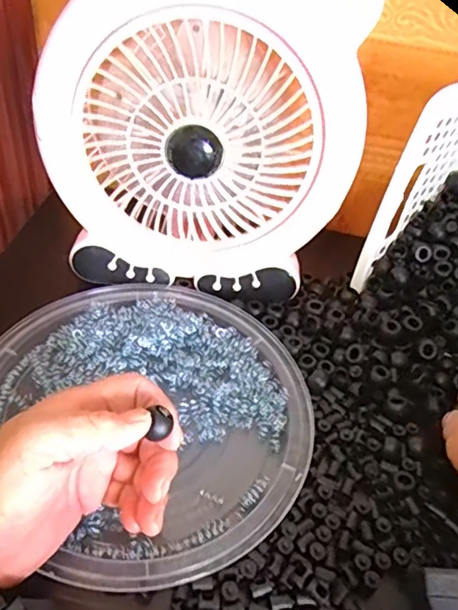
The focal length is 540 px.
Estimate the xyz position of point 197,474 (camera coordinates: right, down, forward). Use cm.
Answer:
(-2.1, 11.2, 35.8)

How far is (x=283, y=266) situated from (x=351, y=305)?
67 millimetres

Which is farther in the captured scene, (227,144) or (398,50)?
(398,50)

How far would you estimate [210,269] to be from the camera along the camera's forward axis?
18.63 inches

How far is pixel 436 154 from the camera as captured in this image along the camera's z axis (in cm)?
44.5

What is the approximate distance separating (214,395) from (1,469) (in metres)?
0.188

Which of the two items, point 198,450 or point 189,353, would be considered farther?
point 189,353

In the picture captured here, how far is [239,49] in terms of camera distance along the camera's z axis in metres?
0.361

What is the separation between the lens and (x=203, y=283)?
467mm

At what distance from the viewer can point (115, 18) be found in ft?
1.158

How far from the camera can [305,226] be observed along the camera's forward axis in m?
0.451

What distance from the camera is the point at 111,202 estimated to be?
444 millimetres

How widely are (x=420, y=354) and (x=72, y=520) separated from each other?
28.2 cm

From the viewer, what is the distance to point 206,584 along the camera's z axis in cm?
30.4

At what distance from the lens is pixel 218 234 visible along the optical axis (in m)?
0.458

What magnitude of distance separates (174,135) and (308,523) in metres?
0.277

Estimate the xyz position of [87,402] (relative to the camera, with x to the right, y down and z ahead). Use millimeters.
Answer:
(-72, 50, 273)

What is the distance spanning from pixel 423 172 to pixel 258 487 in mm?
287

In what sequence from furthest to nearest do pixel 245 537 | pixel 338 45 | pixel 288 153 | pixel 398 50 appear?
1. pixel 398 50
2. pixel 288 153
3. pixel 338 45
4. pixel 245 537

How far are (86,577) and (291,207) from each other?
0.298m

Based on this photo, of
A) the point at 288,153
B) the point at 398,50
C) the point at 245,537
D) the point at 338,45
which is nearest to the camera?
the point at 245,537

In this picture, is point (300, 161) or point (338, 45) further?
point (300, 161)

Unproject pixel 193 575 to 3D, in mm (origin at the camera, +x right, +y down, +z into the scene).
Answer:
(-20, 153, 306)
